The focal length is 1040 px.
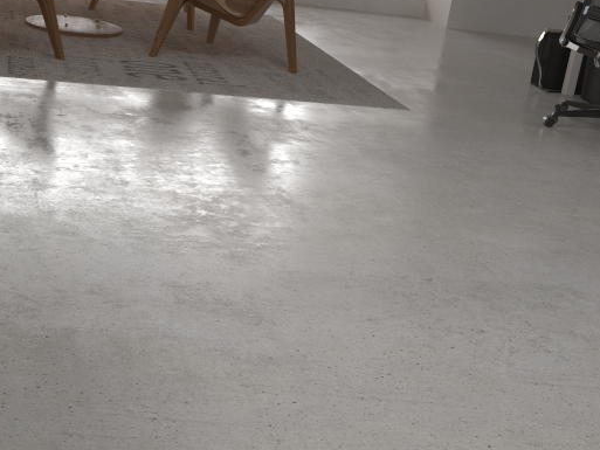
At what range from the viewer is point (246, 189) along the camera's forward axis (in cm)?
375

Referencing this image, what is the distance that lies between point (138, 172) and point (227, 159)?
458 millimetres

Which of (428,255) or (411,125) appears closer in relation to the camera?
(428,255)

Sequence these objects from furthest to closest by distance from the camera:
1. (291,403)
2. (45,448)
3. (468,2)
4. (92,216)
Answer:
(468,2) → (92,216) → (291,403) → (45,448)

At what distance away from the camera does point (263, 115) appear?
16.1 feet

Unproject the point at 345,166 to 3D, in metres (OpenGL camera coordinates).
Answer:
(0.19, 0.24, -4.26)

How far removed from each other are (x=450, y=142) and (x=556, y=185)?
2.13 ft

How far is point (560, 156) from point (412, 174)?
3.53 ft

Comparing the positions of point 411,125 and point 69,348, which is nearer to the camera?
point 69,348

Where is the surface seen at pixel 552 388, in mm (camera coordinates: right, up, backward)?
(621, -403, -2593)

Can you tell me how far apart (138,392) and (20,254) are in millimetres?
805

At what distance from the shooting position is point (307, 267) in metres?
3.12

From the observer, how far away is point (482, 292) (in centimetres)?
314

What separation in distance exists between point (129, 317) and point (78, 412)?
0.49 m

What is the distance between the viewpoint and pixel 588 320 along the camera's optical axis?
10.0ft

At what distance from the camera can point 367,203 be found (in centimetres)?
382

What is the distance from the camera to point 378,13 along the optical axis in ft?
30.7

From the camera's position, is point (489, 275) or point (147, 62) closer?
point (489, 275)

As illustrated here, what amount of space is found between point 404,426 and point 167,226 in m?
1.24

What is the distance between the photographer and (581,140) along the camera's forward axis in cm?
542

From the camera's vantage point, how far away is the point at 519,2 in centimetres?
917

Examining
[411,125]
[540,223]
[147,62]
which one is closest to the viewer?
[540,223]

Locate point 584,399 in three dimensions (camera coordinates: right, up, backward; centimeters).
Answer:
(69, -42, -257)
